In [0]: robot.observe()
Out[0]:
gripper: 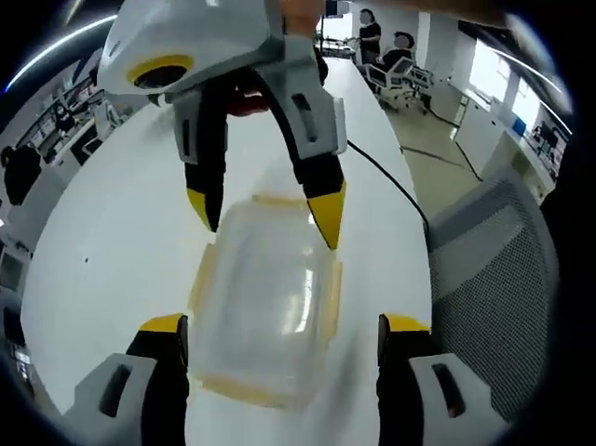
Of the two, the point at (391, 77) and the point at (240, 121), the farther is the point at (391, 77).
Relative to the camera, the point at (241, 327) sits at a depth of 7.6 inches.
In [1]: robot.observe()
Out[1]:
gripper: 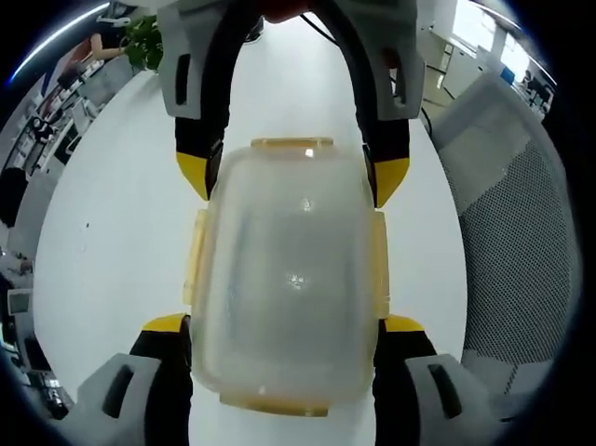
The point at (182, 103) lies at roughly 2.9 inches from the camera.
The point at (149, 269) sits 7.4 inches from the camera.
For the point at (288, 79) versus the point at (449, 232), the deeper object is the point at (288, 79).
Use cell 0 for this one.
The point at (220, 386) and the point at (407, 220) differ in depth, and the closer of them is the point at (220, 386).
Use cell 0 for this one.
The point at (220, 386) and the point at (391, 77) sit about 113.7 inches from each other.
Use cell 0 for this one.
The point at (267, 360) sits 6.8 inches from the camera.
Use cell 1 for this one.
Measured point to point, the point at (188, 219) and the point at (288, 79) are 12.2 inches apart.
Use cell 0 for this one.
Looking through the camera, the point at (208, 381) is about 6.0 inches away.
